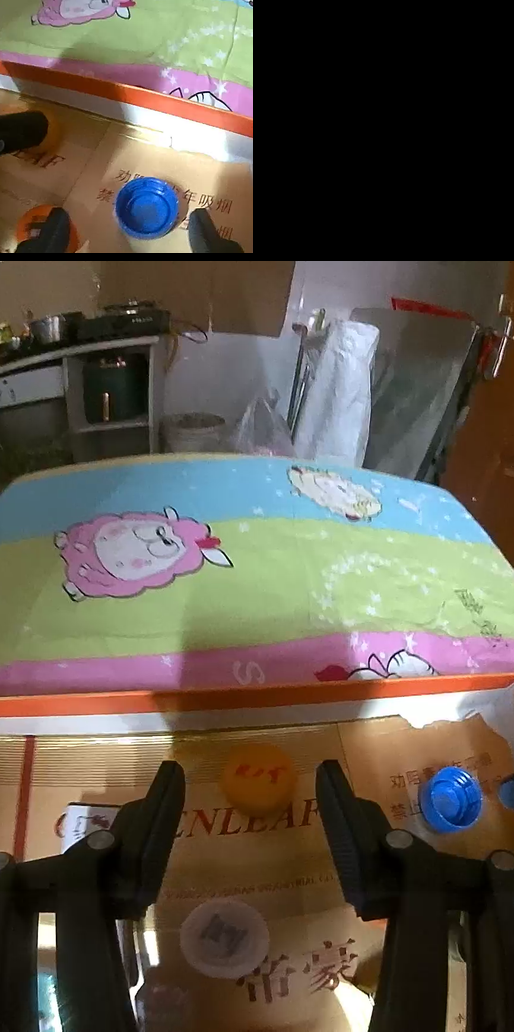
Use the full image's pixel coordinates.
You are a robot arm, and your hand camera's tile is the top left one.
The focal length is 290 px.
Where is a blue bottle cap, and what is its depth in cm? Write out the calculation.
Pixel: (146, 206)
Opposite edges: (114, 208), (179, 208)
Span in the image = 179 - 114 = 65 px
Actual span ≈ 3.1 cm
Depth = focal length × actual span / span in the image = 290 × 3.1 / 65 = 13.8 cm
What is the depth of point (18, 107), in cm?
19.9
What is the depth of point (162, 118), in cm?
16.1
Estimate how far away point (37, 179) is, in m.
0.162
